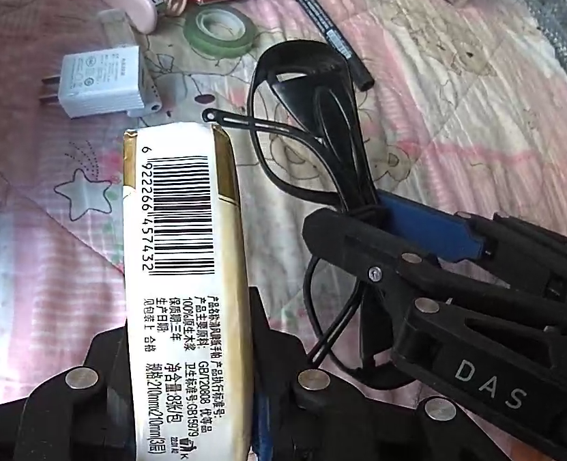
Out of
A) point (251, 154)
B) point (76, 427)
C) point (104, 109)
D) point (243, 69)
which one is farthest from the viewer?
point (243, 69)

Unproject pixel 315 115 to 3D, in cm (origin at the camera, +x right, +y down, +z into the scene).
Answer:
(1.4, -4.4, 16.2)

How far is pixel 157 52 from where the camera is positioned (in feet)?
0.754

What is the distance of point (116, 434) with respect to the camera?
0.068m

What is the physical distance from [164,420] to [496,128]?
0.392 meters

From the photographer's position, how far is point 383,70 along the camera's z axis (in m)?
0.316

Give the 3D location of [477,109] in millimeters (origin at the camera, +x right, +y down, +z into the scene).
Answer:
(188, -106, 358)

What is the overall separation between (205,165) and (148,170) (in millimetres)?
12

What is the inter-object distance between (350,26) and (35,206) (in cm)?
28.4

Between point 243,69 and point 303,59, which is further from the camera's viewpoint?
point 243,69

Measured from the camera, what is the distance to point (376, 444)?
0.068 m

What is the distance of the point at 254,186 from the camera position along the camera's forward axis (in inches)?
8.67

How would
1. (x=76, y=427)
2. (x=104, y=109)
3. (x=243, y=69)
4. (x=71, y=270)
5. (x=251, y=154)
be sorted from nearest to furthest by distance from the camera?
(x=76, y=427) → (x=71, y=270) → (x=104, y=109) → (x=251, y=154) → (x=243, y=69)

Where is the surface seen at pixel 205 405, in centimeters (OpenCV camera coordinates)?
(-1.3, 3.3, 7.3)

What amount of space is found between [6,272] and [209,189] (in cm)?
12.4

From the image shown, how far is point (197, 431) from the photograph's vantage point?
0.071 meters

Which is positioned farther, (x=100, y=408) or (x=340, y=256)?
(x=340, y=256)

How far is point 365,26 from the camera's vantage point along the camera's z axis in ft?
1.091

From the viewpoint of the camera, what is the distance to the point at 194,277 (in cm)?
7.8

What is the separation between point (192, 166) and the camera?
8.4 cm

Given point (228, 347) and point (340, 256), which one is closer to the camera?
point (228, 347)

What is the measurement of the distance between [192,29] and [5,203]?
158 millimetres

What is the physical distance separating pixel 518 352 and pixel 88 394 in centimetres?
10.2
